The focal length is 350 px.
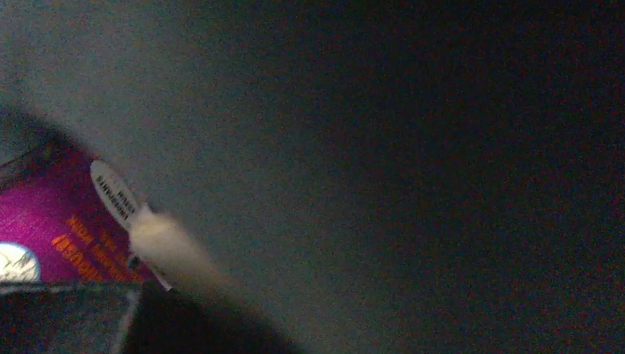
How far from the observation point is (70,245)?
5.56 inches

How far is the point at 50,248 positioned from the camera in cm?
13.6

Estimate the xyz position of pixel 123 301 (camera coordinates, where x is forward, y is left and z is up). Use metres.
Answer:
(0.034, 0.018, -0.012)

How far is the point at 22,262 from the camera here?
129mm

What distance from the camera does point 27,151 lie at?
5.22 inches

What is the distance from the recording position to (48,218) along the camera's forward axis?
13.7 cm

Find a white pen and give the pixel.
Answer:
(165, 243)

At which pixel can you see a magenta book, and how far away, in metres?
[40,223], 0.135 metres

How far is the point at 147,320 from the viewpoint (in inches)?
1.27

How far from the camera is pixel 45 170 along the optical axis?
0.137m

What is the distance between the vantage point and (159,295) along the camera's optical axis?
0.113ft

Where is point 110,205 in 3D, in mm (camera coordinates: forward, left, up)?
(151, 87, -12)
